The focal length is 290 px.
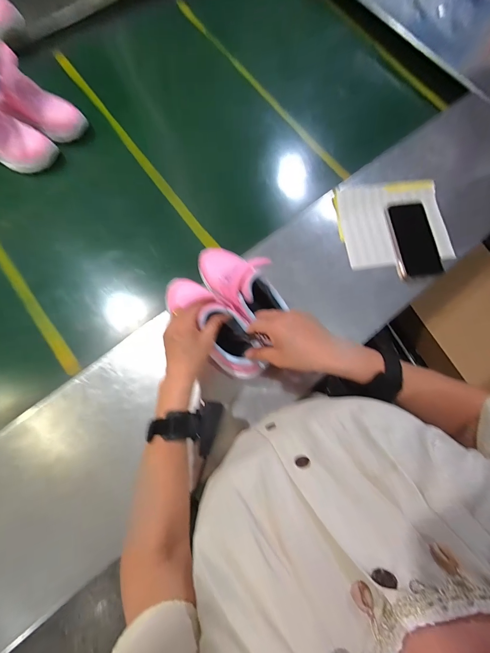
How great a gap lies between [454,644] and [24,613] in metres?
0.634

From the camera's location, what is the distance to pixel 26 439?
1.591 ft

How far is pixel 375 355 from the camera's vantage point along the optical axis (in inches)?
13.63

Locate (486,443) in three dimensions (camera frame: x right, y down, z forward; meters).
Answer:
(0.213, 0.103, 0.253)

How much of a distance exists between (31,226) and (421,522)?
72.9 cm

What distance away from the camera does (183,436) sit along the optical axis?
14.76 inches

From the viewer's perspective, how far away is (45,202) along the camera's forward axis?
57.5 cm

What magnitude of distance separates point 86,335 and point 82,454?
0.674 ft

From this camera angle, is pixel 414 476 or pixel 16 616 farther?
pixel 16 616

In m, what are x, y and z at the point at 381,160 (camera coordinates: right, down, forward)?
(0.282, -0.344, 0.593)

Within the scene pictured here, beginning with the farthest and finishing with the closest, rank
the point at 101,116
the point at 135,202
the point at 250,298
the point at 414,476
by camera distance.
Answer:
1. the point at 101,116
2. the point at 135,202
3. the point at 250,298
4. the point at 414,476

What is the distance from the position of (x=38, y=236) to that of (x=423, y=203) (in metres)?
0.757

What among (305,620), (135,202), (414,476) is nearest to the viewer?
(305,620)

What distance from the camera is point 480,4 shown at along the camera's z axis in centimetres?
66.1

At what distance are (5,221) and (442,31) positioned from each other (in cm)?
104.6

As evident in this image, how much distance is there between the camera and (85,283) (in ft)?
1.811

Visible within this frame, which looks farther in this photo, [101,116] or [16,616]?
[101,116]

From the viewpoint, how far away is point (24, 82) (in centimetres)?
54.8

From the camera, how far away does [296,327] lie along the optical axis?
35.5 centimetres

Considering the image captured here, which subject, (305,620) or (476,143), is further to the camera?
(476,143)

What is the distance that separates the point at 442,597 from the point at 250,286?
13.93 inches

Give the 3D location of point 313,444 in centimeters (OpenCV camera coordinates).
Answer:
(6.2, 10.7, 26.0)

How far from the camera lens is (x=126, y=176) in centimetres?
60.2
